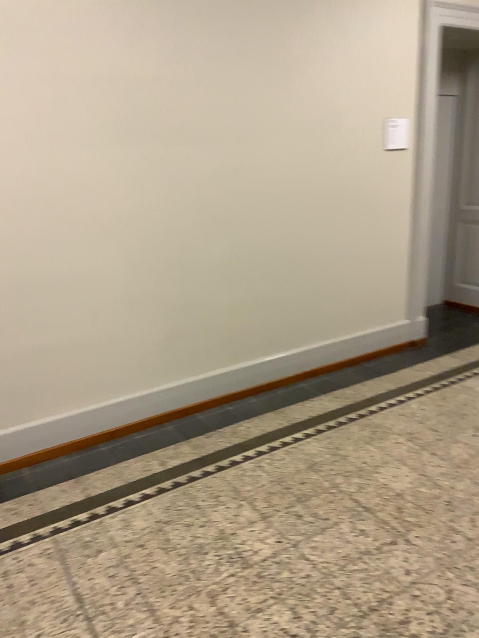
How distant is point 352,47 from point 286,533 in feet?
9.47

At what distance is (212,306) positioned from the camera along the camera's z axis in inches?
129

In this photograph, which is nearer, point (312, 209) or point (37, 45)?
point (37, 45)

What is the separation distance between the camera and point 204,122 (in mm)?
2988

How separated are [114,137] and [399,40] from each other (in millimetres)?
2069

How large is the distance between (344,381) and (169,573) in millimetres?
1949

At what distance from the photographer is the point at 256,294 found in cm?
344

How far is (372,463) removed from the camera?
8.73ft

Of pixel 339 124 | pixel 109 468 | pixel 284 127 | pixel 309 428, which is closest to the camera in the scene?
pixel 109 468

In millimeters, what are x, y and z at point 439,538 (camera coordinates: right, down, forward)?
(812, 917, 2137)

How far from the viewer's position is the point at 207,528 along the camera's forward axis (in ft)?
7.38

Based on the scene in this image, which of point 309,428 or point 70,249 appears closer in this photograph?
point 70,249

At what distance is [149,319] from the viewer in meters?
3.08

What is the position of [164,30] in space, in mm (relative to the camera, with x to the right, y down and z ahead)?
(-377, -1443, 2699)

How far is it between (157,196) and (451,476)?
2.10 meters

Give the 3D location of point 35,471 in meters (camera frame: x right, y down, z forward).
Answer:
(-1.05, 0.82, 2.72)

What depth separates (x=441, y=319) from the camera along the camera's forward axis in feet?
14.9

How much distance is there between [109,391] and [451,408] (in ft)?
6.74

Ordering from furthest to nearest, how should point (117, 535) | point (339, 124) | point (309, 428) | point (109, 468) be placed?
point (339, 124), point (309, 428), point (109, 468), point (117, 535)

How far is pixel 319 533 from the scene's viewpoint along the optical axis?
2188mm

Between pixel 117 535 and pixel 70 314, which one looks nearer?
pixel 117 535

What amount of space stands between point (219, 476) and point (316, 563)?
2.40ft

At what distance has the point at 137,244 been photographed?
2930 mm
